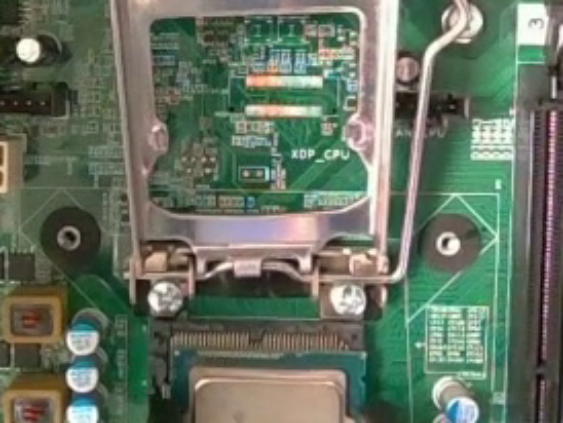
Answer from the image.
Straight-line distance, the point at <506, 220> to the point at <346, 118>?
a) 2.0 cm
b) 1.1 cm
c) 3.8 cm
c
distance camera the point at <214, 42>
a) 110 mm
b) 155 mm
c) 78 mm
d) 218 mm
b
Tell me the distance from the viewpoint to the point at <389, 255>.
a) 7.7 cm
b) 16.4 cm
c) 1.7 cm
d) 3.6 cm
b
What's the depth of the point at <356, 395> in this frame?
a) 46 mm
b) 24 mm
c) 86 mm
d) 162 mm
d
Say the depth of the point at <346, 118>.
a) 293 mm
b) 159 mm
b
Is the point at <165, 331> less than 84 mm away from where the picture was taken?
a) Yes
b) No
b
